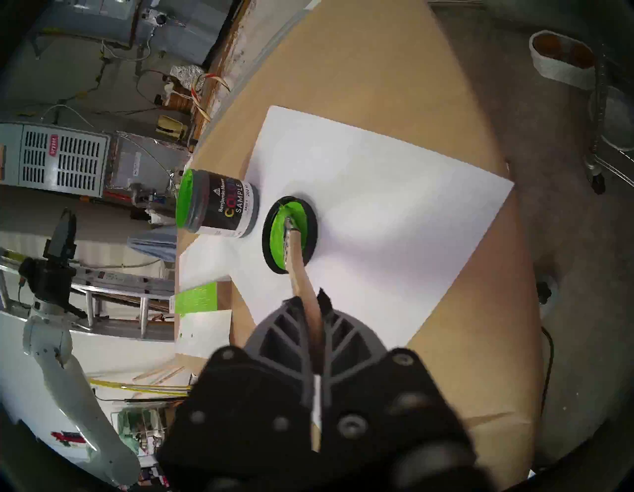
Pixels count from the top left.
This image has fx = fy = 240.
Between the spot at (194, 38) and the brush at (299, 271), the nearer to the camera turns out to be the brush at (299, 271).
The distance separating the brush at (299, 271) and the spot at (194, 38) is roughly 1620 millimetres.
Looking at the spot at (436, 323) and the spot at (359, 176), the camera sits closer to the spot at (436, 323).
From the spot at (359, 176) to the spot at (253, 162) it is 181 millimetres.
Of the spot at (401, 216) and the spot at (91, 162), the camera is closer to the spot at (401, 216).
